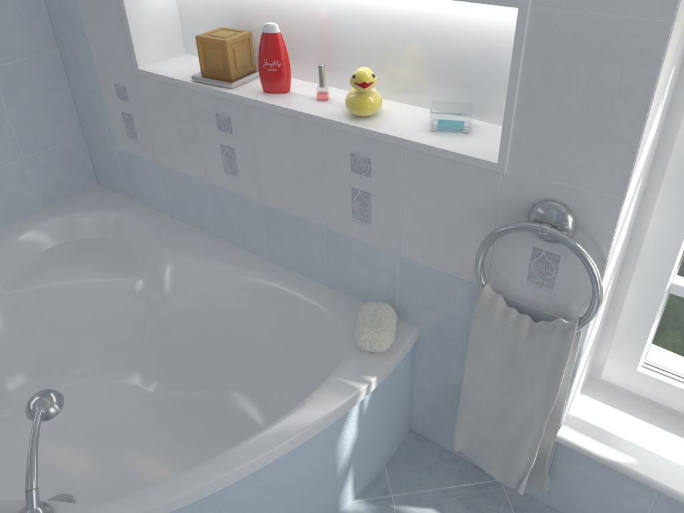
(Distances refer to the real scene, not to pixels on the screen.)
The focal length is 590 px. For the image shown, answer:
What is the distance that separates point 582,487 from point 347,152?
1095mm

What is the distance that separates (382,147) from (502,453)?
885 mm

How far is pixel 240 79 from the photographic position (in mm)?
1746

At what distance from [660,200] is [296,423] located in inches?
38.2

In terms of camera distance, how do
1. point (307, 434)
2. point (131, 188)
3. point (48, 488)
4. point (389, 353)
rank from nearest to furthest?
point (307, 434) → point (389, 353) → point (48, 488) → point (131, 188)

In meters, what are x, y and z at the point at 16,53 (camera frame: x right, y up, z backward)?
(-1.12, 0.70, -2.04)

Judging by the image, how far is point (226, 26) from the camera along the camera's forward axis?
1.86 m

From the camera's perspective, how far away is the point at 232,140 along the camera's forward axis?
5.91 feet

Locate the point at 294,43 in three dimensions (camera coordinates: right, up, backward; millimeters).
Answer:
(-139, 619, -1724)

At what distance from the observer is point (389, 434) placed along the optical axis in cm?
178

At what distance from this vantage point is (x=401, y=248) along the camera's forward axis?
1.58 m

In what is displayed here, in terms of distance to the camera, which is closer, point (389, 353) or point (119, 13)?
point (389, 353)

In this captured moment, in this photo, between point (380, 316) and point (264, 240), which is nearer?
point (380, 316)

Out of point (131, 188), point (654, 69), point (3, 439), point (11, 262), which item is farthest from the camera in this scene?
point (131, 188)

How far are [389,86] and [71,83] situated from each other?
132 cm

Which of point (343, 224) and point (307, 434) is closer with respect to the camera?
point (307, 434)

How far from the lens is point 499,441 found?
1.60 meters

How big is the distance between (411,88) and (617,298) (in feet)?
2.47

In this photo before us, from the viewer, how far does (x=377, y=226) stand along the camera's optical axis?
160 cm

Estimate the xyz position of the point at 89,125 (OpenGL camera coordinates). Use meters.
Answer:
(-0.98, 0.50, -2.29)

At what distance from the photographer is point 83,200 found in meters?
2.36

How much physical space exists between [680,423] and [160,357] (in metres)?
1.60

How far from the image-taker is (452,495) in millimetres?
1746
